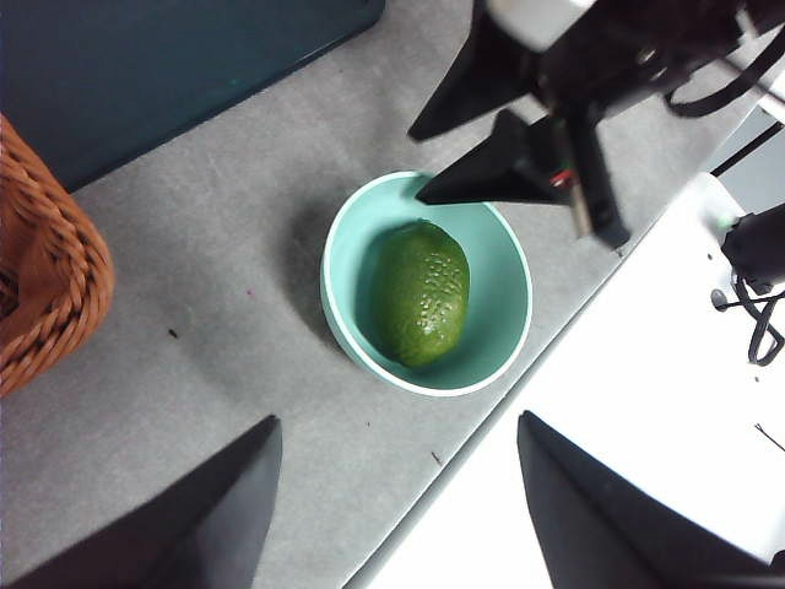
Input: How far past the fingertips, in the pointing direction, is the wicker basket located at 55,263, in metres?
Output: 0.101 metres more.
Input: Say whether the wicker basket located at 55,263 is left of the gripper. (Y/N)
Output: Y
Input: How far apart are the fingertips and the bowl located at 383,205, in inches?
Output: The fingertips are 8.2 inches from the bowl located at 383,205.
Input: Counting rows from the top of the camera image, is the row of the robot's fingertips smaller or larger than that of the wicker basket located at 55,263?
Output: The row number is larger for the robot's fingertips.
